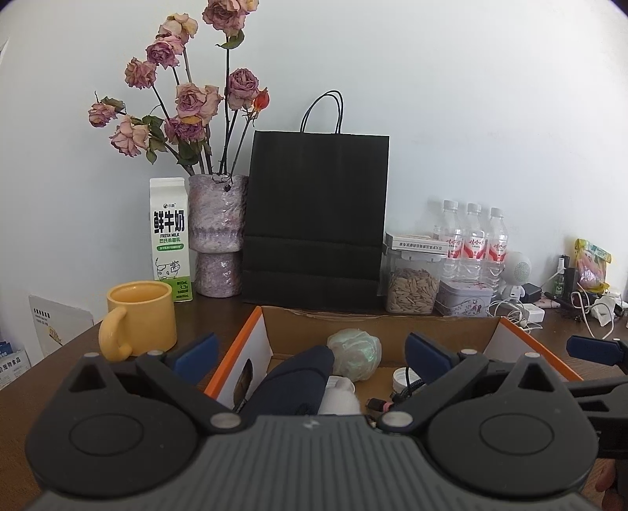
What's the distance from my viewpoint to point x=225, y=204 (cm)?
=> 52.3 cm
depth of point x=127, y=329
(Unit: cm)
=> 30.5 cm
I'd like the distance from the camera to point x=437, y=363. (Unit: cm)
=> 10.4 cm
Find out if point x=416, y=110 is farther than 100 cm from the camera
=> No
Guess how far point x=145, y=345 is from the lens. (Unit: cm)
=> 32.2 cm
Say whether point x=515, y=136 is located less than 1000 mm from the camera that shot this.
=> Yes
